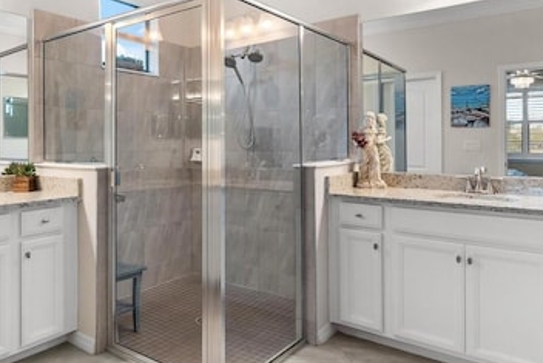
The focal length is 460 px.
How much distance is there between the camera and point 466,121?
9.94 ft

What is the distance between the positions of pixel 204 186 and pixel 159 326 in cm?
109

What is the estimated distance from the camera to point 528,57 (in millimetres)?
2867

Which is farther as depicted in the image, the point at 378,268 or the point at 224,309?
the point at 378,268

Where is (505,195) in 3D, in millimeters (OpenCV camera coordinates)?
(1338, 66, 2920)

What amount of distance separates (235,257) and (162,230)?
0.59m

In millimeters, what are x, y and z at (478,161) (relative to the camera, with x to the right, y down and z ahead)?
(1246, -137, 3024)

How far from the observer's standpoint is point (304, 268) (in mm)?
2996

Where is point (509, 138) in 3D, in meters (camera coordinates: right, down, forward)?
(1.38, -0.27, 2.93)

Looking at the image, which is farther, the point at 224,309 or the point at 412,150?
the point at 412,150

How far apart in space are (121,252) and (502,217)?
210 centimetres

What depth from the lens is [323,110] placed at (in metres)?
3.14

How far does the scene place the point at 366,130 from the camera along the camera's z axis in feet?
10.5

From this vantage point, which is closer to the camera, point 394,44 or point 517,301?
point 517,301

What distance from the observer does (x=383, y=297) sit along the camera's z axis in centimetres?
289

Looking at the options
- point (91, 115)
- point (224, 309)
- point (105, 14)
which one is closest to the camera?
point (224, 309)

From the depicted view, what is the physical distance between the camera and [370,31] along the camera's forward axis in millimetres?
3253

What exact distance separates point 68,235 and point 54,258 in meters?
0.16

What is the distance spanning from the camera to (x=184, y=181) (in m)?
2.58

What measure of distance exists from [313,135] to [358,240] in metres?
0.71

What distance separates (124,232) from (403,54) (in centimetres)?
217

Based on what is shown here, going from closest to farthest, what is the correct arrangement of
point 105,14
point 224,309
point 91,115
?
1. point 224,309
2. point 91,115
3. point 105,14

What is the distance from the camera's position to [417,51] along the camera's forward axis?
3138 mm
